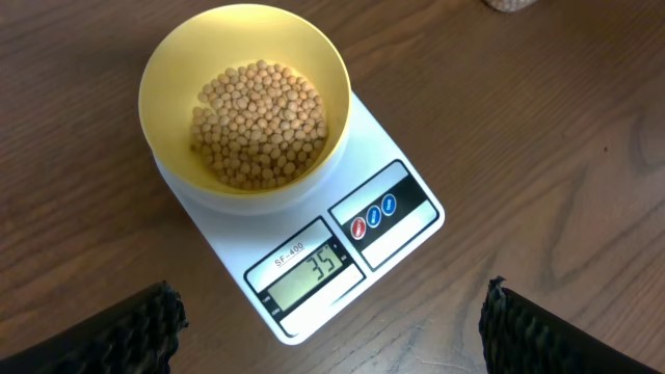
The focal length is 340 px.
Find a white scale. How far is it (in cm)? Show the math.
Location: (306, 255)
Edge pixels: (220, 259), (388, 136)
Size in pixels = √((388 - 220)² + (259 - 136)²) = 208 px
True size ≈ 15.1 cm
Distance from the camera = focal length × true size / size in pixels = 340 × 15.1 / 208 = 24.7 cm
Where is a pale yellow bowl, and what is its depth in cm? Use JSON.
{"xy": [239, 34], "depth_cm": 21.7}
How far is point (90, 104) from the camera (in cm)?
26.9
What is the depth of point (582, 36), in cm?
32.3
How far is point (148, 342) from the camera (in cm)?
8.6
